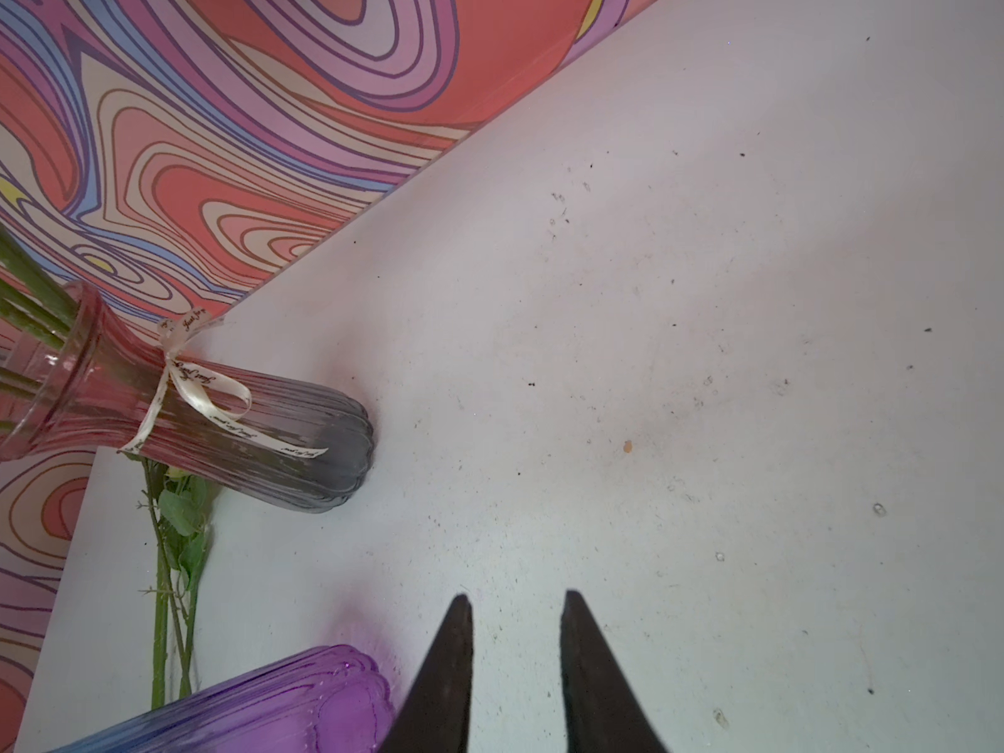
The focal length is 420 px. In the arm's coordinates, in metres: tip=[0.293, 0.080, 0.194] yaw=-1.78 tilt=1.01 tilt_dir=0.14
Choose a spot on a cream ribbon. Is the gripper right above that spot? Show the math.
Cream ribbon: at (192, 378)
Where the gripper would land: (658, 602)
Gap right in the picture ≈ -0.232 m
Gap up in the picture ≈ 0.119 m
Picture right, in the arm's axes = (cos(yaw), sin(yaw)) = (cos(-1.78), sin(-1.78)) = (-0.208, -0.978)
Picture up, in the arm's axes = (-sin(yaw), cos(yaw)) = (0.978, -0.208)
Move = gap right × picture right + gap up × picture up = -0.232 × (-0.208, -0.978) + 0.119 × (0.978, -0.208) = (0.165, 0.202) m
Goal = tip + move = (0.293, 0.080) + (0.165, 0.202) = (0.458, 0.282) m
Distance to move = √(0.165² + 0.202²) = 0.261 m
Lined up (within 0.02 m)? 0.261 ≥ 0.02, so no
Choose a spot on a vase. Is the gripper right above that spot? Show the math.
Vase: at (96, 378)
Where the gripper would land: (658, 602)
Gap right in the picture ≈ -0.234 m
Gap up in the picture ≈ 0.103 m
Picture right, in the arm's axes = (cos(yaw), sin(yaw)) = (cos(-1.78), sin(-1.78)) = (-0.208, -0.978)
Picture up, in the arm's axes = (-sin(yaw), cos(yaw)) = (0.978, -0.208)
Move = gap right × picture right + gap up × picture up = -0.234 × (-0.208, -0.978) + 0.103 × (0.978, -0.208) = (0.149, 0.207) m
Goal = tip + move = (0.293, 0.080) + (0.149, 0.207) = (0.442, 0.287) m
Distance to move = √(0.149² + 0.207²) = 0.255 m
Lined up (within 0.02 m)? 0.255 ≥ 0.02, so no
